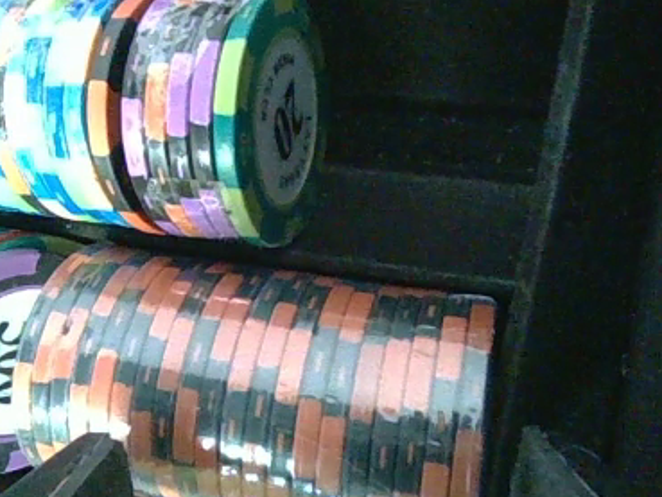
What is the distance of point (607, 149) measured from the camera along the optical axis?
0.295 ft

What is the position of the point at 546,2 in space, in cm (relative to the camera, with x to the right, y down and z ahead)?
(3.0, -3.4, 9.7)

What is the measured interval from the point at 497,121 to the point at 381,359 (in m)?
0.04

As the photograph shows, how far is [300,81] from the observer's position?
0.10 meters

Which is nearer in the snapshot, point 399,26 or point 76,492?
point 76,492

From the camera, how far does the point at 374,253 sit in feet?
0.36

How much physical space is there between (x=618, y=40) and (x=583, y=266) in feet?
0.10

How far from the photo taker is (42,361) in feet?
0.34

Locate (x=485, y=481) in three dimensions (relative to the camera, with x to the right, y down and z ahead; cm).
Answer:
(2.0, 3.1, 9.4)

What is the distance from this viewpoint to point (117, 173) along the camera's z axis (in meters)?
0.10

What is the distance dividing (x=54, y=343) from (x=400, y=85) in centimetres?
6.8

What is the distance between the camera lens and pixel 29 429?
105mm

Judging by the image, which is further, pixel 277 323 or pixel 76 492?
pixel 277 323

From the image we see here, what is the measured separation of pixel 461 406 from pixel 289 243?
3.8 centimetres

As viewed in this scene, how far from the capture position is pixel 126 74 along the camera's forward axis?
93 mm

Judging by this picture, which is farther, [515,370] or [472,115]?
[472,115]

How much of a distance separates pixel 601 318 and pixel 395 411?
3.1cm

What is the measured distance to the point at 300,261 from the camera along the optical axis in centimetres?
11.3

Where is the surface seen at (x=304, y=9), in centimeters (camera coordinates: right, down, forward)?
(-0.4, -3.5, 10.2)

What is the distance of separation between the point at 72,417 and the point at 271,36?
6.2 centimetres

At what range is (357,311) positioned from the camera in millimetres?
100
